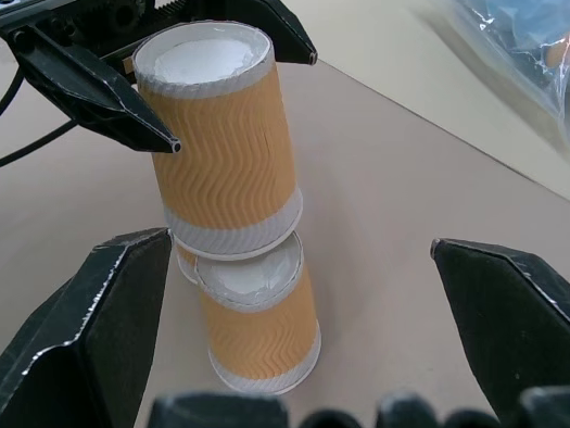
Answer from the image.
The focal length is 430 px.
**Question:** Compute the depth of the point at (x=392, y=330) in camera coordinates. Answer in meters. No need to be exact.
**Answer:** 0.27

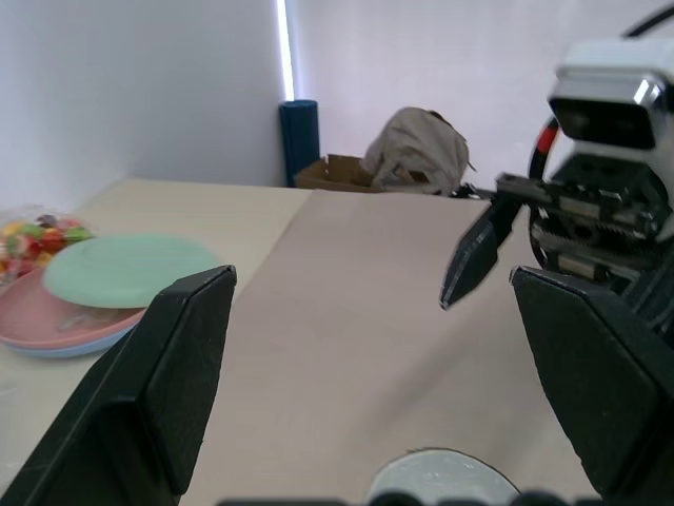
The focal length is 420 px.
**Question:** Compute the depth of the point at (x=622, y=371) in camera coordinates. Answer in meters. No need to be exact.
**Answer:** 0.07

